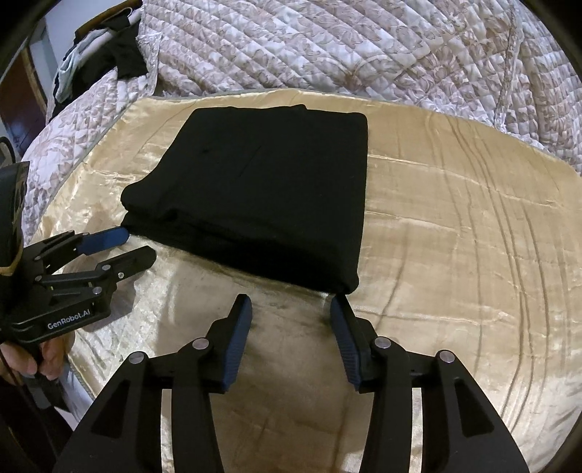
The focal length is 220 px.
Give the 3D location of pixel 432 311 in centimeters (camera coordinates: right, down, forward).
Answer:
(8.2, 3.9, 10.5)

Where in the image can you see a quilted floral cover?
(327,47)

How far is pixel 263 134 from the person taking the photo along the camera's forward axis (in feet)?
0.61

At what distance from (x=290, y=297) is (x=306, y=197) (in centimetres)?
6.1

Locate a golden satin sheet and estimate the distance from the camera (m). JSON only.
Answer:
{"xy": [454, 218], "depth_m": 0.140}

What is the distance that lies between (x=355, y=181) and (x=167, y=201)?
13.5 cm

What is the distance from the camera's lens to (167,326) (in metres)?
0.12

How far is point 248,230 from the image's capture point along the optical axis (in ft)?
0.40

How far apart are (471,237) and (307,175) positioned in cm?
13.3

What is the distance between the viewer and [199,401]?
0.05 m

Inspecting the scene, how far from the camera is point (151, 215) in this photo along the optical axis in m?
0.15

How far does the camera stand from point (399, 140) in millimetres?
203

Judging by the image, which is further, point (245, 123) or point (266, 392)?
point (245, 123)

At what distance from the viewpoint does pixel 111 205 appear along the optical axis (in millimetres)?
229

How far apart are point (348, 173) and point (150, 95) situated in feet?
1.76

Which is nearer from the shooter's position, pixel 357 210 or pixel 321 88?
pixel 357 210

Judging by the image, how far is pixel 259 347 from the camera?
0.11 metres

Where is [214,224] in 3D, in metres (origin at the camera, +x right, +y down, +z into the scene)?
(-0.043, -0.011, 0.123)
